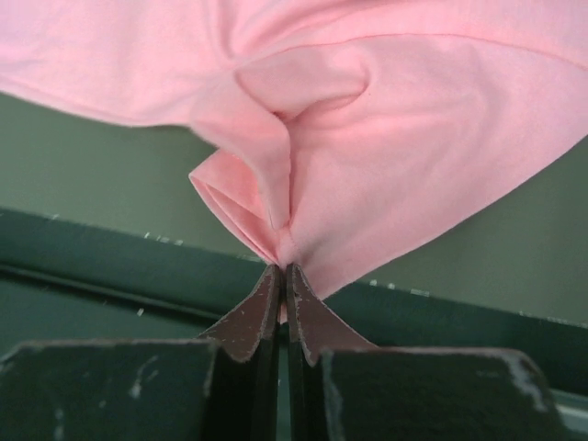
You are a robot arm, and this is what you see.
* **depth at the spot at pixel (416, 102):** 16.1 cm
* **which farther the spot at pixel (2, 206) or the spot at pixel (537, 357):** The spot at pixel (2, 206)
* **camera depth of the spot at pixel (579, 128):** 16.0 cm
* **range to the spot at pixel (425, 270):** 17.7 cm
